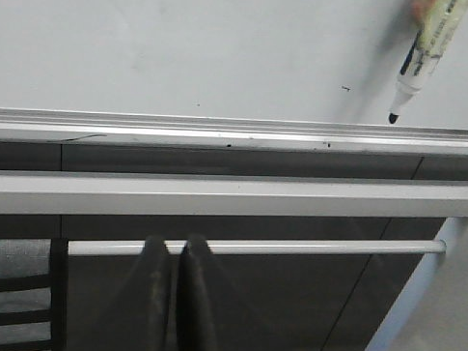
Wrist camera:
Q: Would lining up on the whiteboard located at (261, 20) mean heading right? Return a boolean.
A: true
Q: What is the remaining forward travel for the fingers to reach the whiteboard located at (261, 20) (centimetres)?
A: 15.3
